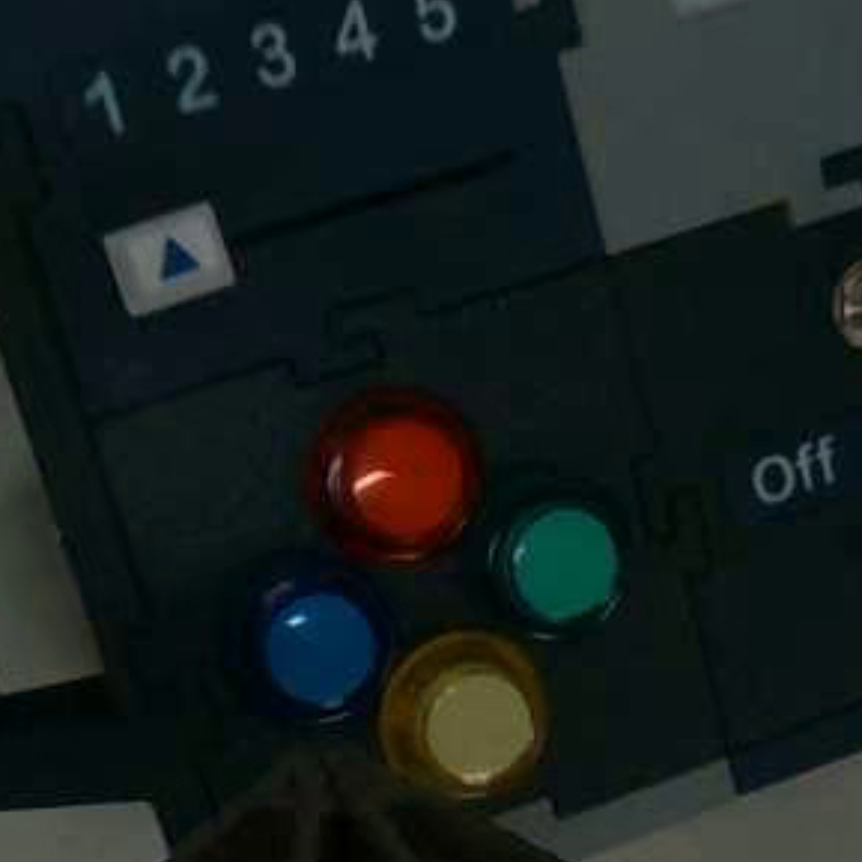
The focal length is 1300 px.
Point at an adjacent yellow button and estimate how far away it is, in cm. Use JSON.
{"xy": [466, 717], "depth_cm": 23.8}
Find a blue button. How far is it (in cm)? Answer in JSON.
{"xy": [317, 645], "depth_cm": 23.1}
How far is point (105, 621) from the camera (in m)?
0.232
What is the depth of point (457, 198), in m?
0.233
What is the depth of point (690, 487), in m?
0.247
